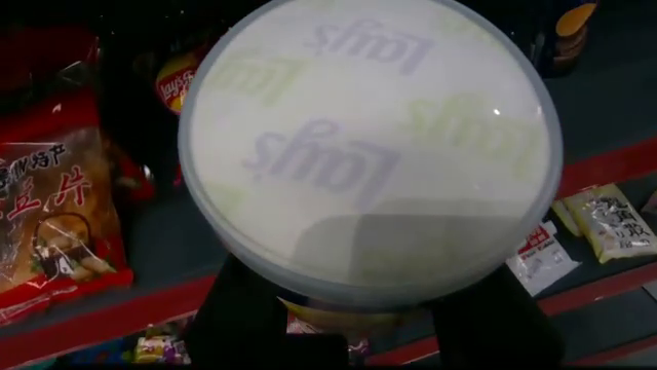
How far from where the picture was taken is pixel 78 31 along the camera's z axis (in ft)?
1.536

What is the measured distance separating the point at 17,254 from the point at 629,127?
74.2cm

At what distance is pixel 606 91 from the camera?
1.450ft

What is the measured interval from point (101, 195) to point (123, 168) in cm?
8.4

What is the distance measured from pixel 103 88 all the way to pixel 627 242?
1024 millimetres

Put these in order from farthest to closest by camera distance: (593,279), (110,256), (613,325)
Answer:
(613,325), (593,279), (110,256)

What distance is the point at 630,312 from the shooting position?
99.8 cm

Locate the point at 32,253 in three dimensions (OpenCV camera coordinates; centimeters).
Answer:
(-35.5, 7.2, 39.5)

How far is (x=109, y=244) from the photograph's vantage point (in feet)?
1.324

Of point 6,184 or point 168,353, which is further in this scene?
point 168,353

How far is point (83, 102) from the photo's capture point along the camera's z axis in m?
0.450

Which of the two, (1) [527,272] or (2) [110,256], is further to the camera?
(1) [527,272]

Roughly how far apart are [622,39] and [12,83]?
912 mm

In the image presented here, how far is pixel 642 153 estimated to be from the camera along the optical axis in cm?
37.1

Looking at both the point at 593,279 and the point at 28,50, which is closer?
the point at 28,50

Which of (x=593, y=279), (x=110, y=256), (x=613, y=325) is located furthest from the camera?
(x=613, y=325)

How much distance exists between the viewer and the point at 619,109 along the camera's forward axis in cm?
41.3

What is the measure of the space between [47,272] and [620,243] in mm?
998

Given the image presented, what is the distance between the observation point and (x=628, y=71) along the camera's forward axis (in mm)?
462

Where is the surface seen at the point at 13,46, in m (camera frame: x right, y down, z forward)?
(-0.433, -0.200, 0.455)

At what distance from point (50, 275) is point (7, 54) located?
0.316 meters

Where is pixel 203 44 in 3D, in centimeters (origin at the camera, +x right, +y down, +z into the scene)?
(-17.5, -20.6, 46.1)

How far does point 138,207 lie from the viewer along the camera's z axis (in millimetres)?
492
